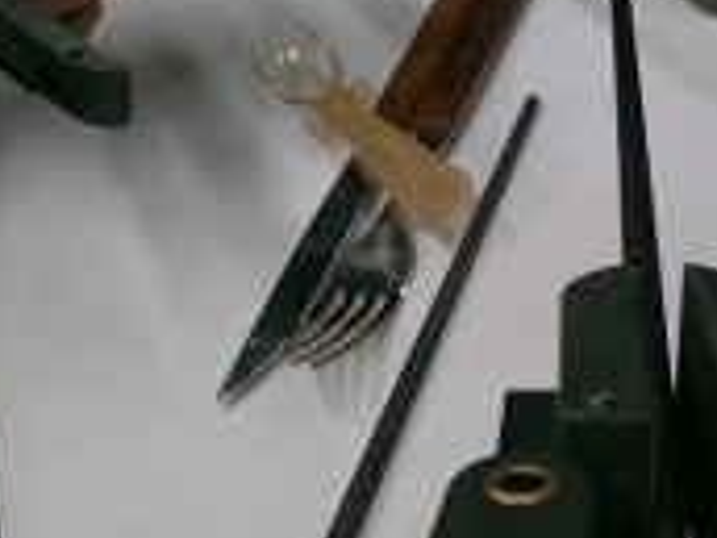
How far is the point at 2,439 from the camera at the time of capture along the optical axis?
27.0 cm

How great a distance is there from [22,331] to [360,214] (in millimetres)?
106

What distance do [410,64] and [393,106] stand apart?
0.022 m

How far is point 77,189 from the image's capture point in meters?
0.342

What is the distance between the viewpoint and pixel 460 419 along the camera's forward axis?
22.5 centimetres

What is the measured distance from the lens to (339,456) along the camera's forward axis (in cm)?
22.9

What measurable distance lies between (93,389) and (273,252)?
62 mm

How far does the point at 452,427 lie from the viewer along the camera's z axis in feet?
0.734

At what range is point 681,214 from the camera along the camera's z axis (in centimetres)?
24.6

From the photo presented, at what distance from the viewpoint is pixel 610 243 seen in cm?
24.8

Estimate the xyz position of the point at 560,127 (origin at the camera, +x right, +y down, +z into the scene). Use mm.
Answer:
(66, -46, 289)

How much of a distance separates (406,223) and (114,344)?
0.090 m

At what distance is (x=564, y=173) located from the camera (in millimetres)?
273

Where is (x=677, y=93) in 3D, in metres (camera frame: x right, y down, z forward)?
(0.103, -0.058, 0.282)

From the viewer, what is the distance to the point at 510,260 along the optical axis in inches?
10.07

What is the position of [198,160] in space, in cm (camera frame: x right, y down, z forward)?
(-5.3, -3.7, 33.4)

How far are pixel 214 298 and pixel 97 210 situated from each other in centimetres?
7.1

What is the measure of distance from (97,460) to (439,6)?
19.5 cm
